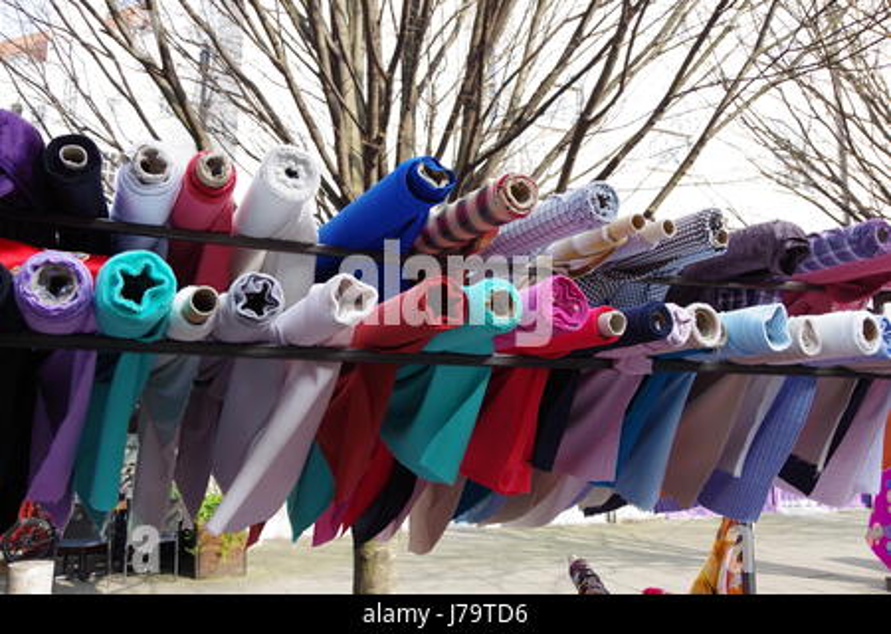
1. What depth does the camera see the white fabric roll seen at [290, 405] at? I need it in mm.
Roughly 1904 millimetres.
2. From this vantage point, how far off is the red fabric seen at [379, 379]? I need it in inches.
79.1 inches.
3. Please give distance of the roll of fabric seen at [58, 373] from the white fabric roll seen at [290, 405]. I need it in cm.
Best guess: 41.0 centimetres.
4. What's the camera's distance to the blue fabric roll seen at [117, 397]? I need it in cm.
It's roughly 183.6 centimetres from the lens.
